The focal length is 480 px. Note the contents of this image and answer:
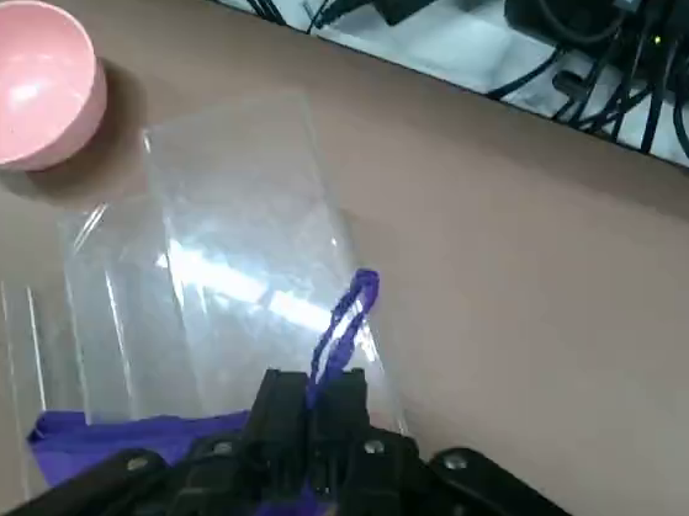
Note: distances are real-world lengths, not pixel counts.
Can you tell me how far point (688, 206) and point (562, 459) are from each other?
20.7cm

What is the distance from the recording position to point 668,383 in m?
0.32

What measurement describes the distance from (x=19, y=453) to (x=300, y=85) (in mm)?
345

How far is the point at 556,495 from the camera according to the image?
1.011ft

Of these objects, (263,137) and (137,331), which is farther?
(137,331)

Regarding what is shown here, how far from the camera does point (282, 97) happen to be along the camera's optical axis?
221mm

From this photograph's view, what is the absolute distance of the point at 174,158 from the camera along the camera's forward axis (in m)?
0.22

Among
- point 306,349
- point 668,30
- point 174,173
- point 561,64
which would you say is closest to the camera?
point 306,349

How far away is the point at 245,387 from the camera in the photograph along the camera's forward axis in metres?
0.19

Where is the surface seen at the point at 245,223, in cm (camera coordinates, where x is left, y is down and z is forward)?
(4.3, -1.5, 20.9)

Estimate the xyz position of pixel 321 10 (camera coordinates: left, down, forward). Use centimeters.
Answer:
(2.1, -21.7, 41.5)

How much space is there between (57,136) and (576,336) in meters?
0.39

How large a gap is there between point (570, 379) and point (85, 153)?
1.343 feet

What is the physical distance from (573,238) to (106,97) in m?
0.39

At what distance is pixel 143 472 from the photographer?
9.7 centimetres

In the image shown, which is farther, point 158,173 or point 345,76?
point 345,76

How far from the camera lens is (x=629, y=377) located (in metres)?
0.32

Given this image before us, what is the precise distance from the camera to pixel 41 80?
1.262ft

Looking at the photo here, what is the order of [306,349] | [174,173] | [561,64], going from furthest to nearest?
[561,64] > [174,173] > [306,349]

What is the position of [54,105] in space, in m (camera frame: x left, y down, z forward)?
(0.236, -0.124, 0.384)

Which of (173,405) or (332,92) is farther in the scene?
(332,92)

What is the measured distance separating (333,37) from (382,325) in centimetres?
25.3

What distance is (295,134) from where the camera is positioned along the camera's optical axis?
21.7 centimetres
